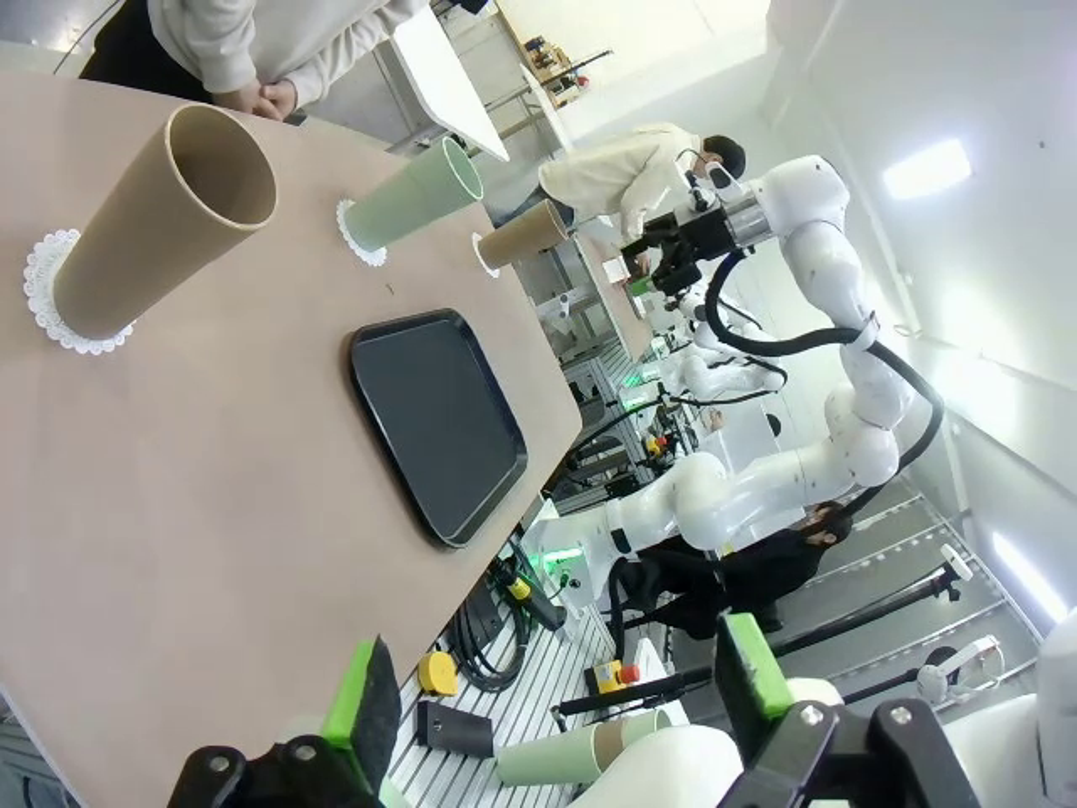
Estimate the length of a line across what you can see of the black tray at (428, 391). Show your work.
Actual size ≈ 26.1 cm
Opposite edges: (394, 321), (489, 513)
Size in the image = sqrt((489 - 394)^2 + (513 - 321)^2) = 214 px
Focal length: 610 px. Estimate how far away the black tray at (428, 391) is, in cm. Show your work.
Depth = focal length * actual size / size in the image = 610 * 26.1 / 214 = 74.4 cm
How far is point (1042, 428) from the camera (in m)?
2.49
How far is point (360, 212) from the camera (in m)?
0.70
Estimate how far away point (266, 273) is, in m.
0.53
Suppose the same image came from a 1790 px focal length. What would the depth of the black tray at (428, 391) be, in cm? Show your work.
Depth = focal length * actual size / size in the image = 1790 * 26.1 / 214 = 218.3 cm
